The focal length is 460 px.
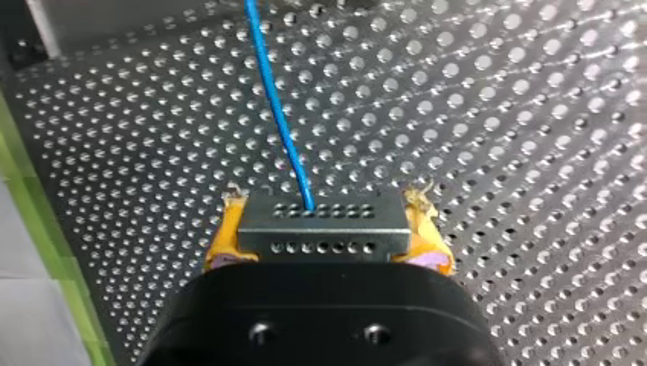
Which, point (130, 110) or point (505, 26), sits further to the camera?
point (130, 110)

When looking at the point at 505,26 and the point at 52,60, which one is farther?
the point at 52,60

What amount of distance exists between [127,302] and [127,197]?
0.412 ft

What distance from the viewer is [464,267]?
1.131 feet

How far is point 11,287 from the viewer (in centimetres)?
55.3

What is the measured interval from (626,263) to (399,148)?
0.170m

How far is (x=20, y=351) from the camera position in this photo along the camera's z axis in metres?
0.596

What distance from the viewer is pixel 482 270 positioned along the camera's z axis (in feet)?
1.117

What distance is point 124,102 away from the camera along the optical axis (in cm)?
40.4

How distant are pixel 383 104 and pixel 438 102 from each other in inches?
1.49

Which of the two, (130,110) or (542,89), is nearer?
(542,89)

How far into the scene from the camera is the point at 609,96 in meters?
0.277

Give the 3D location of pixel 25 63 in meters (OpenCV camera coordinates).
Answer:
(-0.276, -0.122, 0.423)

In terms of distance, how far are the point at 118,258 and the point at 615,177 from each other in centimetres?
44.3

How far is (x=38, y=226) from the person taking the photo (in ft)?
1.637

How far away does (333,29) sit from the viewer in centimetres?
32.0

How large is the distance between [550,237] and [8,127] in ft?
1.654

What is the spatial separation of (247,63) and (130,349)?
35.8 centimetres

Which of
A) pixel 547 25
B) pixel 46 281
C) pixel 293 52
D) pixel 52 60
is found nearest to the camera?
pixel 547 25

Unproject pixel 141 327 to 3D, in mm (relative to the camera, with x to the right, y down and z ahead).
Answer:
(-199, 142, 498)

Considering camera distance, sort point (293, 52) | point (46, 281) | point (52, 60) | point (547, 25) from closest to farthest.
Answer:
point (547, 25), point (293, 52), point (52, 60), point (46, 281)

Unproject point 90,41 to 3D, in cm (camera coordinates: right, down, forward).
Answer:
(-20.1, -13.2, 39.5)

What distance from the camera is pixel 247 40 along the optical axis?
1.134ft
